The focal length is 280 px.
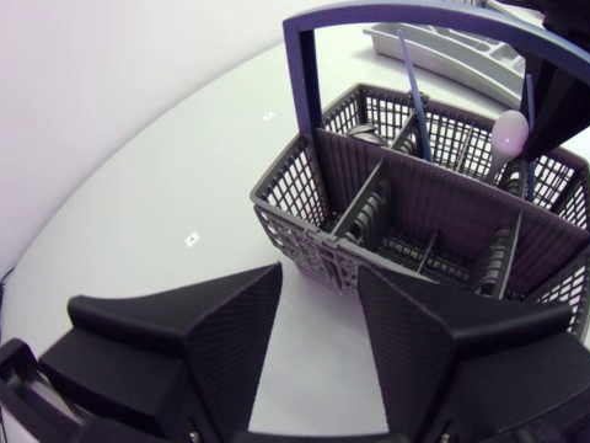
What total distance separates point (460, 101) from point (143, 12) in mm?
622

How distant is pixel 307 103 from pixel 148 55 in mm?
506

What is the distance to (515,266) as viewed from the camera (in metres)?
0.17

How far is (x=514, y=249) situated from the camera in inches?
4.88

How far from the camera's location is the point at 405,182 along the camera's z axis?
0.18 metres

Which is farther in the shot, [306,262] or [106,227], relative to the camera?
[106,227]

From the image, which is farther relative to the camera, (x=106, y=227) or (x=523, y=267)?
(x=106, y=227)

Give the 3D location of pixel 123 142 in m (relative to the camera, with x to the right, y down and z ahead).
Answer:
(-0.394, -0.170, 0.529)

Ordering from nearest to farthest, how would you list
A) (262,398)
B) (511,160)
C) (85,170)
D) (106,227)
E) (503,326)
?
1. (503,326)
2. (511,160)
3. (262,398)
4. (106,227)
5. (85,170)

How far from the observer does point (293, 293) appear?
0.26 meters

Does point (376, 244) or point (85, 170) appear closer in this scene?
point (376, 244)

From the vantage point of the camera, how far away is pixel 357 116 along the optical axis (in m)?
0.23

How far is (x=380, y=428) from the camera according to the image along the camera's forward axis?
172mm

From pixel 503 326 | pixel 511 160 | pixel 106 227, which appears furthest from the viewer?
pixel 106 227

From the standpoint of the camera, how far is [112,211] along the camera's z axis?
402 mm

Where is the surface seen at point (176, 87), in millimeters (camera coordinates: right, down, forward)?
(-279, -297, 544)

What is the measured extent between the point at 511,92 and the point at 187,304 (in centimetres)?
46.5

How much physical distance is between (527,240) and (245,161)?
0.34 meters

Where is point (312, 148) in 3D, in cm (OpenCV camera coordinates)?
(1.3, -5.5, 20.3)

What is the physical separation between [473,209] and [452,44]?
0.43 m

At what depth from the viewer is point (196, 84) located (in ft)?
1.87

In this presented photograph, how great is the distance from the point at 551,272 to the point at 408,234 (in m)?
0.13

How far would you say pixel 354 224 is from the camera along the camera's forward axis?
0.571ft
